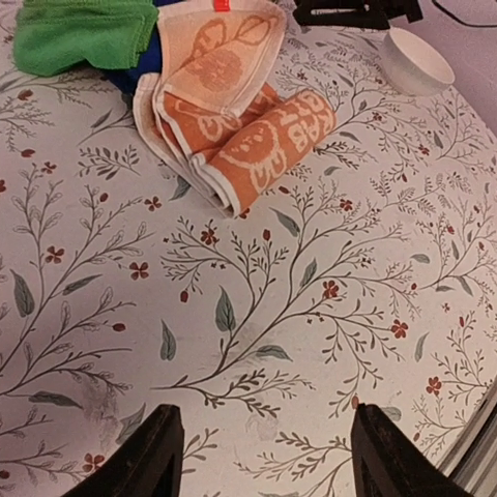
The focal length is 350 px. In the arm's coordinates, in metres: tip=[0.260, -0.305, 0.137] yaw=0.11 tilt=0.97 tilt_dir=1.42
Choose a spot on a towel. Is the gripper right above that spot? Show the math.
Towel: at (59, 33)
Where the gripper would land: (196, 415)
Gap right in the picture ≈ -0.163 m
Gap up in the picture ≈ 0.271 m
Picture right, in the arm's axes = (cos(yaw), sin(yaw)) = (cos(0.11), sin(0.11)) = (0.994, 0.110)
Picture up, in the arm's axes = (-sin(yaw), cos(yaw)) = (-0.110, 0.994)
Move = gap right · picture right + gap up · picture up = -0.163 · (0.994, 0.110) + 0.271 · (-0.110, 0.994) = (-0.192, 0.251) m
New position = tip + move = (0.260, -0.305) + (-0.192, 0.251) = (0.068, -0.054) m
Length of the move = √((-0.192)² + 0.251²) = 0.316 m
Lined up (within 0.02 m)? 0.316 ≥ 0.02, so no
